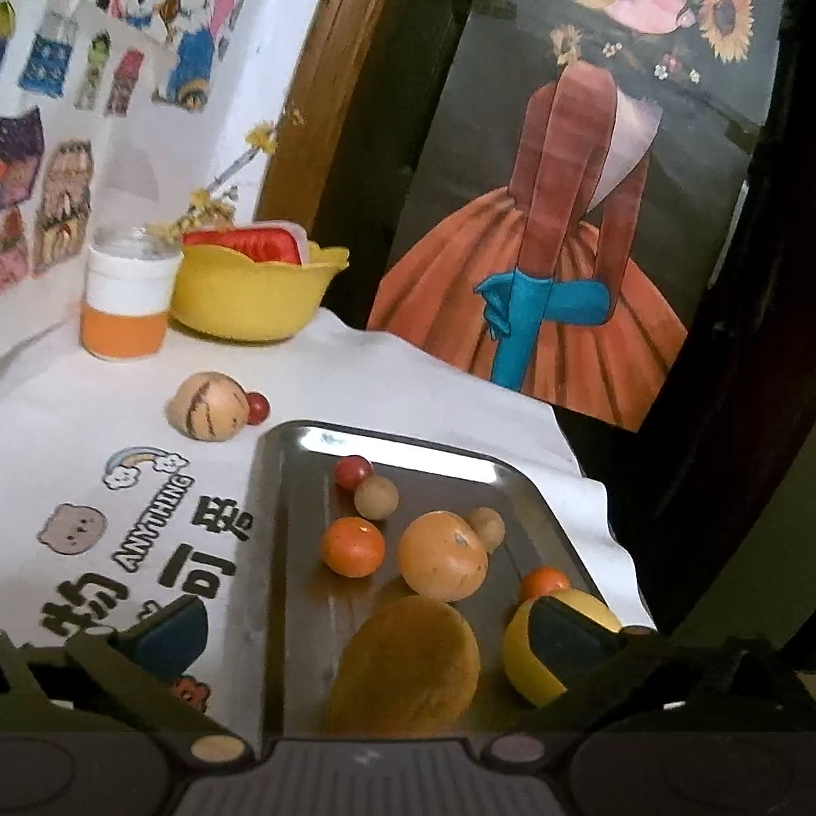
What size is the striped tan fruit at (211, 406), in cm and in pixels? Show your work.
Physical span ≈ 4.7 cm
Endpoints: (190, 436), (232, 378)
Apparent span = √((232 − 190)² + (436 − 378)²) = 72 px
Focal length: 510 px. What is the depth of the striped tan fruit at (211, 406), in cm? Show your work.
Distance from the camera = focal length × physical span / apparent span = 510 × 4.7 / 72 = 33.3 cm
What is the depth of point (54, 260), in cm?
30.8
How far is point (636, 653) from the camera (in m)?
0.088
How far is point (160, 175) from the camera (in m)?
0.425
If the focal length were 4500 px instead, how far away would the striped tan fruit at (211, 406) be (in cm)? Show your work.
Distance from the camera = focal length × physical span / apparent span = 4500 × 4.7 / 72 = 293.8 cm
